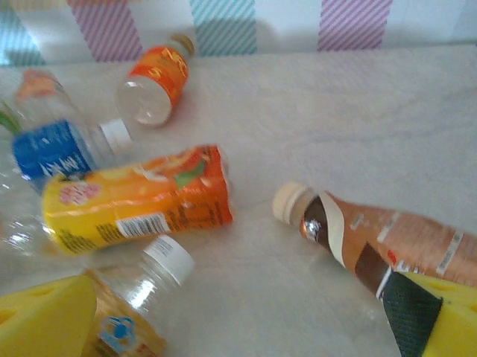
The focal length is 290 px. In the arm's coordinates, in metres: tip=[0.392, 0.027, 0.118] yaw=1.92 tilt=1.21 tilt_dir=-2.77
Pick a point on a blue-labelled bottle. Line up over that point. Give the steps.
Blue-labelled bottle: at (56, 149)
Going straight down, the gripper lands: below the image
Offset right in the image ≈ -0.150 m
Offset up in the image ≈ 0.142 m
Image right, in the arm's axes = (cos(yaw), sin(yaw)) = (cos(1.92), sin(1.92)) = (-0.342, 0.940)
Image up, in the arm's axes = (-sin(yaw), cos(yaw)) = (-0.940, -0.342)
Move = offset right · image right + offset up · image up = -0.150 · (-0.342, 0.940) + 0.142 · (-0.940, -0.342) = (-0.082, -0.190) m
Target = tip + move = (0.392, 0.027) + (-0.082, -0.190) = (0.310, -0.163) m
Distance to move = √((-0.082)² + (-0.190)²) = 0.207 m
Lined up before the move (within 0.02 m)? 0.207 ≥ 0.02, so no
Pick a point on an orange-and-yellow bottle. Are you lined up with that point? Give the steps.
Orange-and-yellow bottle: at (135, 201)
Going straight down, the gripper lands: below the image
Offset right in the image ≈ -0.073 m
Offset up in the image ≈ 0.084 m
Image right, in the arm's axes = (cos(yaw), sin(yaw)) = (cos(1.92), sin(1.92)) = (-0.342, 0.940)
Image up, in the arm's axes = (-sin(yaw), cos(yaw)) = (-0.940, -0.342)
Move = offset right · image right + offset up · image up = -0.073 · (-0.342, 0.940) + 0.084 · (-0.940, -0.342) = (-0.054, -0.097) m
Target = tip + move = (0.392, 0.027) + (-0.054, -0.097) = (0.338, -0.070) m
Distance to move = √((-0.054)² + (-0.097)²) = 0.111 m
Lined up (within 0.02 m)? 0.111 ≥ 0.02, so no
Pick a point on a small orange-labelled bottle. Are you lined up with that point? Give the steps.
Small orange-labelled bottle: at (157, 78)
Going straight down, the gripper lands: below the image
Offset right in the image ≈ -0.083 m
Offset up in the image ≈ 0.239 m
Image right, in the arm's axes = (cos(yaw), sin(yaw)) = (cos(1.92), sin(1.92)) = (-0.342, 0.940)
Image up, in the arm's axes = (-sin(yaw), cos(yaw)) = (-0.940, -0.342)
Move = offset right · image right + offset up · image up = -0.083 · (-0.342, 0.940) + 0.239 · (-0.940, -0.342) = (-0.196, -0.160) m
Target = tip + move = (0.392, 0.027) + (-0.196, -0.160) = (0.196, -0.133) m
Distance to move = √((-0.196)² + (-0.160)²) = 0.253 m
Lined up (within 0.02 m)? 0.253 ≥ 0.02, so no
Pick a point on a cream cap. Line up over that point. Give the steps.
Cream cap: at (288, 204)
Going straight down, the gripper lands: below the image
Offset right in the image ≈ 0.031 m
Offset up in the image ≈ 0.093 m
Image right, in the arm's axes = (cos(yaw), sin(yaw)) = (cos(1.92), sin(1.92)) = (-0.342, 0.940)
Image up, in the arm's axes = (-sin(yaw), cos(yaw)) = (-0.940, -0.342)
Move = offset right · image right + offset up · image up = 0.031 · (-0.342, 0.940) + 0.093 · (-0.940, -0.342) = (-0.098, -0.003) m
Target = tip + move = (0.392, 0.027) + (-0.098, -0.003) = (0.294, 0.024) m
Distance to move = √((-0.098)² + (-0.003)²) = 0.098 m
Lined up before the move (within 0.02 m)? 0.098 ≥ 0.02, so no
